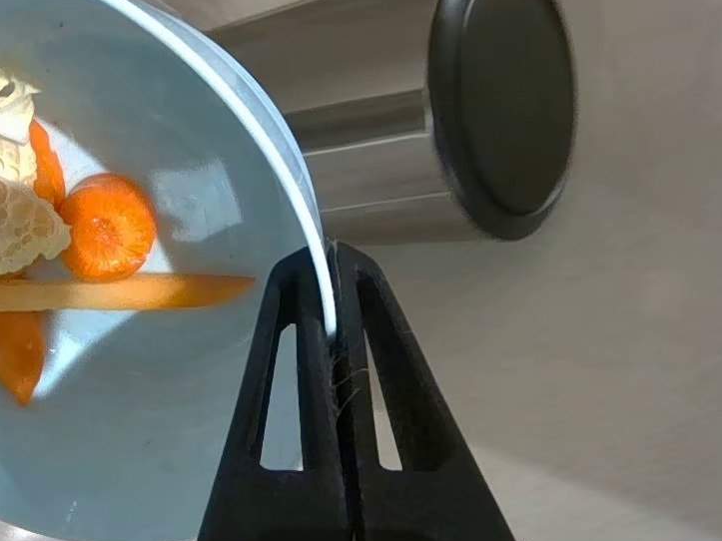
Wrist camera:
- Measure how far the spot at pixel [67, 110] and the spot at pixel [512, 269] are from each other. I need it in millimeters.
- 452 millimeters
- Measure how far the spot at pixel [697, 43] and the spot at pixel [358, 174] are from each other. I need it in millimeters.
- 314 millimeters
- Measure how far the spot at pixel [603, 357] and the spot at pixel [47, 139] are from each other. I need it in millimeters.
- 418 millimeters
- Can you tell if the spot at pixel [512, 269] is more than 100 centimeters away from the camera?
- No
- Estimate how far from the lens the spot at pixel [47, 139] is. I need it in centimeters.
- 14.7 centimeters
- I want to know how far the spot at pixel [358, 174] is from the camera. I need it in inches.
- 18.2 inches
